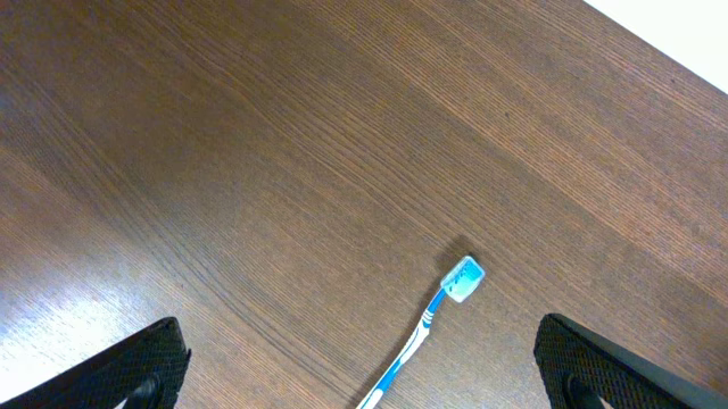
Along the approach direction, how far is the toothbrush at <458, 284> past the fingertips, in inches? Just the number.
7.3

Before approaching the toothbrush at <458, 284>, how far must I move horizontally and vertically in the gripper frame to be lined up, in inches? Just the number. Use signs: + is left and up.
-3.2, -5.1

